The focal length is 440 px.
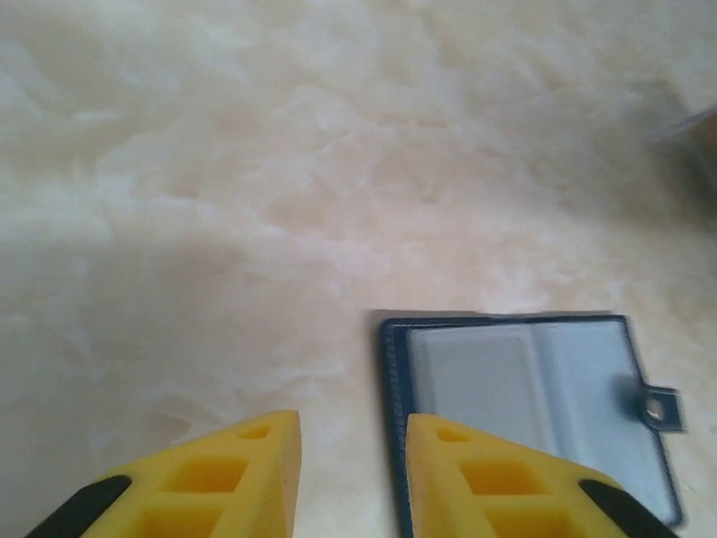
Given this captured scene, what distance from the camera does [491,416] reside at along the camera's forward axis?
0.577 ft

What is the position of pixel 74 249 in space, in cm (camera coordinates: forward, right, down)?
(13.6, -8.6, -0.7)

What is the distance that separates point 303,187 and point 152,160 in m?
0.057

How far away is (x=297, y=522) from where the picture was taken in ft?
0.458

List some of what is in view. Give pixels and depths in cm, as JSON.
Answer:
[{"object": "card holder", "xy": [527, 405], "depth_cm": 18.6}]

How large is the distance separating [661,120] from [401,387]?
0.341m

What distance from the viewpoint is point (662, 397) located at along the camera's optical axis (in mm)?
216

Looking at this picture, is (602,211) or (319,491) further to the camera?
(602,211)

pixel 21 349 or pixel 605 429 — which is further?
pixel 605 429

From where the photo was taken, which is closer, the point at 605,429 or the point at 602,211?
the point at 605,429

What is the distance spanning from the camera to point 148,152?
0.156 m

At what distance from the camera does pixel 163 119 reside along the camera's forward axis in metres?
0.162

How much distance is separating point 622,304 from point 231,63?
242mm

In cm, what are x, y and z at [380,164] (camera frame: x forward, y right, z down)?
(20.3, 1.3, -5.0)

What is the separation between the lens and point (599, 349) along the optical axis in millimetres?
217

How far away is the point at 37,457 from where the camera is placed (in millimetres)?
116

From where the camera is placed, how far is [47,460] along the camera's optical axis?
0.117 m

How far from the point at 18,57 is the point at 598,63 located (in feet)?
1.201
